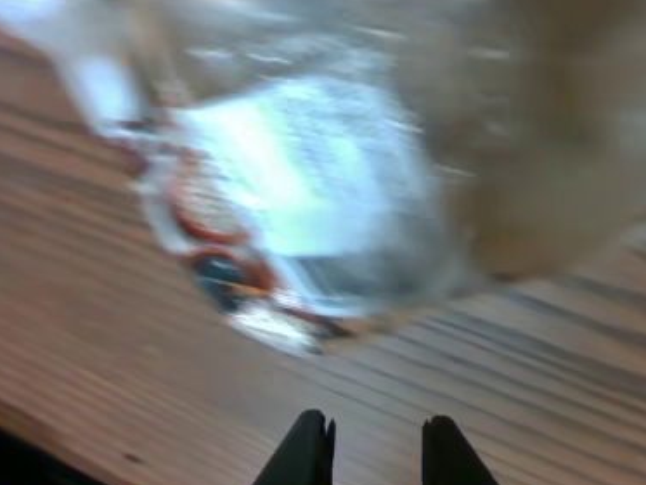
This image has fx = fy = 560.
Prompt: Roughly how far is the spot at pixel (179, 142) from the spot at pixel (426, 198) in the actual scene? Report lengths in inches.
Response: 1.9 in

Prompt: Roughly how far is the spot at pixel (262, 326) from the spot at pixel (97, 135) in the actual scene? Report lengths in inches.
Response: 2.8 in

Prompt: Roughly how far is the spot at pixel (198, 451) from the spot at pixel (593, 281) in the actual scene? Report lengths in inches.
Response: 6.2 in

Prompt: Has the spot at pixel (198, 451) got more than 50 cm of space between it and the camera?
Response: no

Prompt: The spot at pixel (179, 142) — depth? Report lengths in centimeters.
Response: 10.4 cm

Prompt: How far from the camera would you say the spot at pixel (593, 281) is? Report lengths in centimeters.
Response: 12.4 cm

